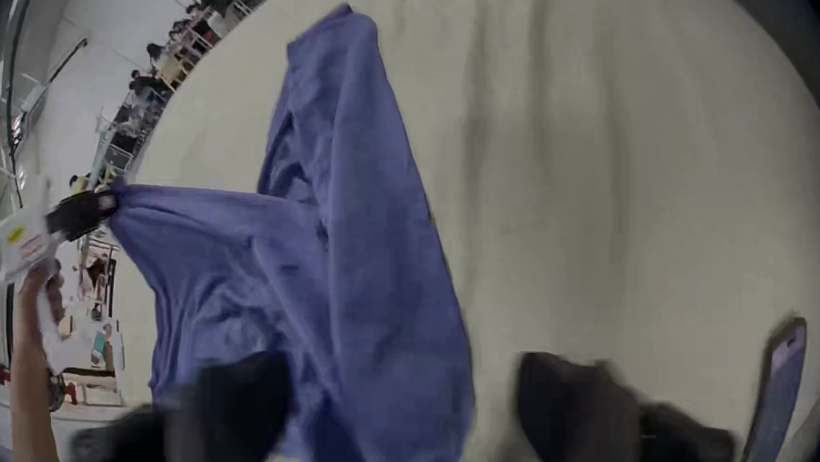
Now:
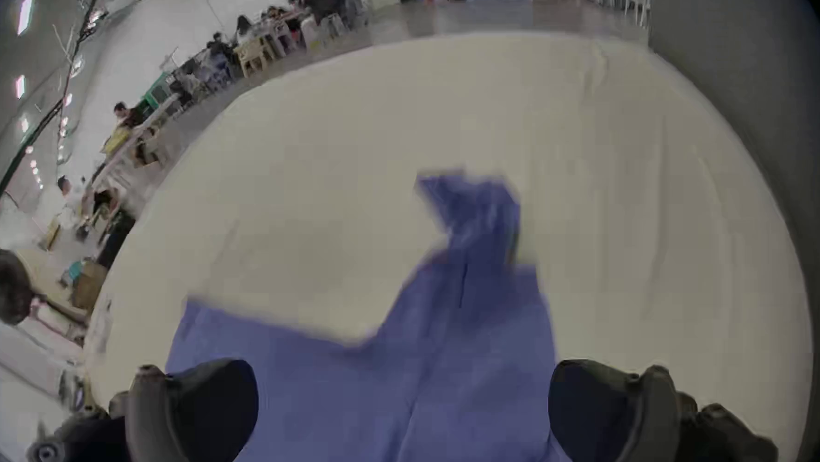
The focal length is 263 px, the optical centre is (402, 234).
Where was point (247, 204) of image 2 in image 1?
[187, 148]
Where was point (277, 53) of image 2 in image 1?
[195, 59]
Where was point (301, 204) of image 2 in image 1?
[222, 114]
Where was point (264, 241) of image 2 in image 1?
[199, 156]
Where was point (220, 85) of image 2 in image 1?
[157, 114]
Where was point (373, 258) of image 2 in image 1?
[273, 101]
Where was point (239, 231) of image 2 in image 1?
[183, 167]
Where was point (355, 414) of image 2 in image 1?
[268, 217]
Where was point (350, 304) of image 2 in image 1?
[259, 139]
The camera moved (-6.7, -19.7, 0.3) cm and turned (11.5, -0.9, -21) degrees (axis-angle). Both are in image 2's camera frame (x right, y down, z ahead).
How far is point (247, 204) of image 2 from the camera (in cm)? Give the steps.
Match in image 1: (187, 148)
Lens distortion: too large to triangulate
Estimated depth ≈ 49.0 cm
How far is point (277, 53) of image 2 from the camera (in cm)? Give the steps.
Match in image 1: (195, 59)
Lens distortion: too large to triangulate
Estimated depth ≈ 405.3 cm
